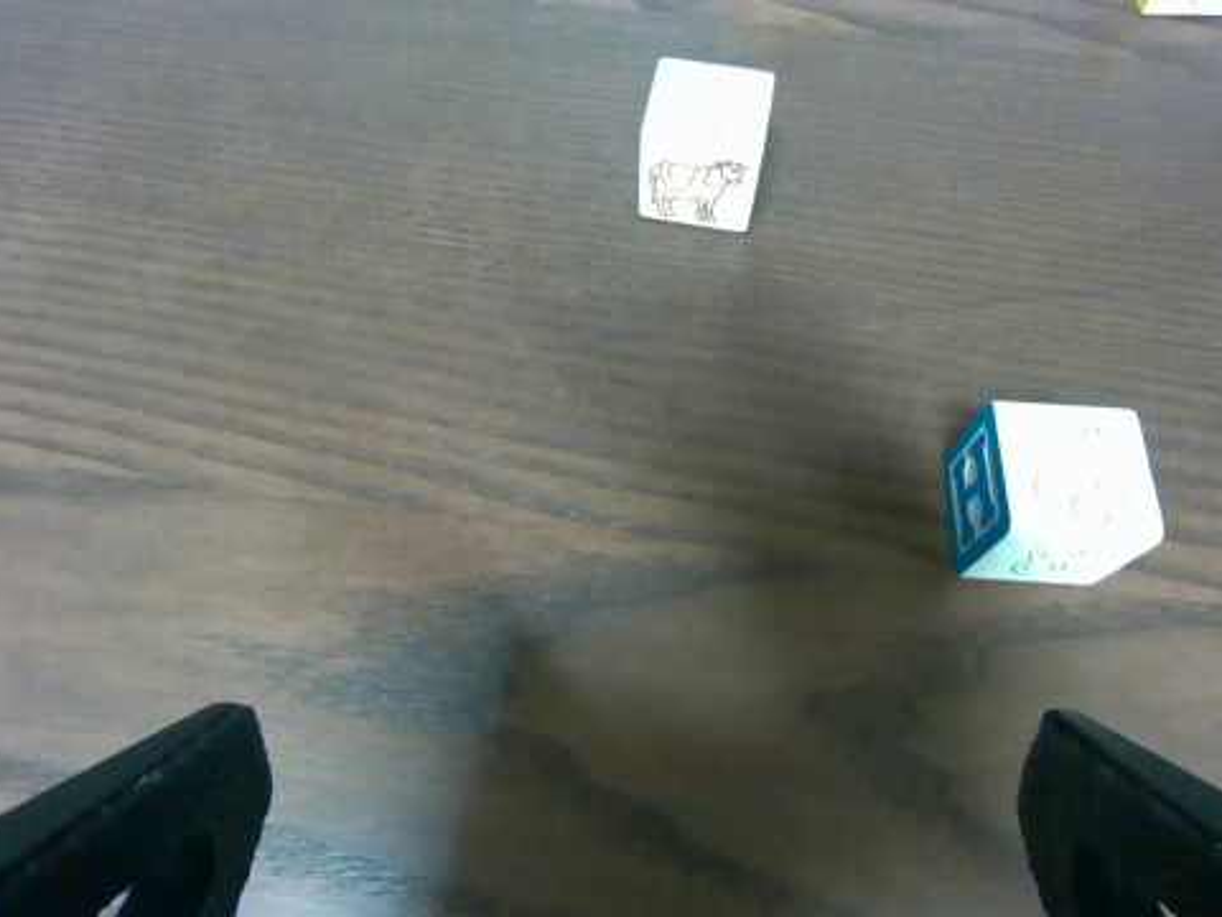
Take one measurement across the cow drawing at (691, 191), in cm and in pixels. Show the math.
Actual size ≈ 2.0 cm
Edge pixels: (650, 191), (724, 191)
Size in pixels = 724 − 650 = 74 px
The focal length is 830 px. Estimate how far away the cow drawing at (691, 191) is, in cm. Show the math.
Depth = focal length × actual size ÷ size in pixels = 830 × 2.0 ÷ 74 = 22.4 cm
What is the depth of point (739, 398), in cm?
20.6
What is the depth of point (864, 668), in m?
0.180
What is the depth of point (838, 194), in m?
0.235
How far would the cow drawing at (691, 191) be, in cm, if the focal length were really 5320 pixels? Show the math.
Depth = focal length × actual size ÷ size in pixels = 5320 × 2.0 ÷ 74 = 143.8 cm
